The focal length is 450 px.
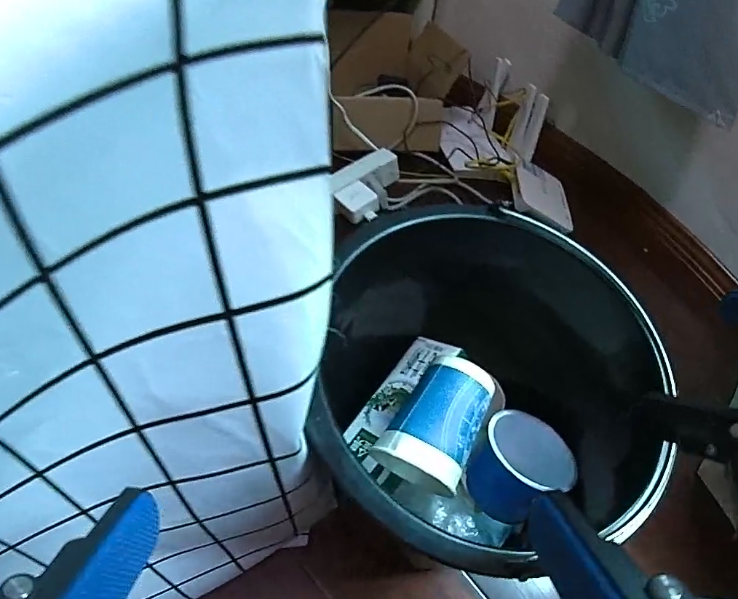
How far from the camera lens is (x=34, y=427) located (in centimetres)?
11.2

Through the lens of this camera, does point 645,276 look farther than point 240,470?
Yes

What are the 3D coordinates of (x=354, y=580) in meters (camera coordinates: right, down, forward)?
(-0.011, 0.257, 0.350)

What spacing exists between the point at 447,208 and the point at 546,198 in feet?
1.556

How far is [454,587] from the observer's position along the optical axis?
354mm

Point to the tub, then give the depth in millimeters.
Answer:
[442,426], 276 millimeters

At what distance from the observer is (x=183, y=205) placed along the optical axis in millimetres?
108

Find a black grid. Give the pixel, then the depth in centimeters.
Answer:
(46,232), 8.2 centimeters

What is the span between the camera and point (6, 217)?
71mm

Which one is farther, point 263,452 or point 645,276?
point 645,276

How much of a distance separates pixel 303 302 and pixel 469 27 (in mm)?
951

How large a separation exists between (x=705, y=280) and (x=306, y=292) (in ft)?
2.703

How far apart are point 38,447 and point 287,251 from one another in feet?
0.367

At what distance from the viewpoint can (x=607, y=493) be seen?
0.245 metres

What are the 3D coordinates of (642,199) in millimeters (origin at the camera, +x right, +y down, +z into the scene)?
(515, -207, 714)

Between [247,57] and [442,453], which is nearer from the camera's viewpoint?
[247,57]

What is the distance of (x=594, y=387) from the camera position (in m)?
0.310

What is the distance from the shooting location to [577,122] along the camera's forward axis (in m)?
0.766

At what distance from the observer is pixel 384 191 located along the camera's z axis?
65.3 cm
